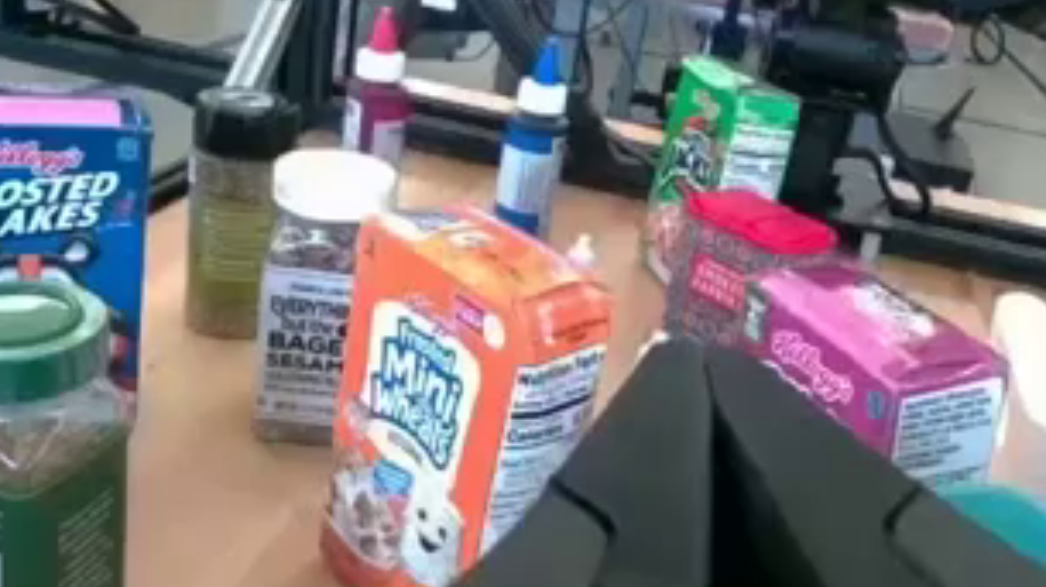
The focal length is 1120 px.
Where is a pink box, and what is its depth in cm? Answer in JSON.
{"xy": [900, 372], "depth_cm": 29.0}
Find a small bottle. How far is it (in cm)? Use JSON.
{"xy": [533, 142], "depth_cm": 61.8}
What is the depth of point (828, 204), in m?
0.740
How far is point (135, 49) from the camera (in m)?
0.836
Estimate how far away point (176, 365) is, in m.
0.466
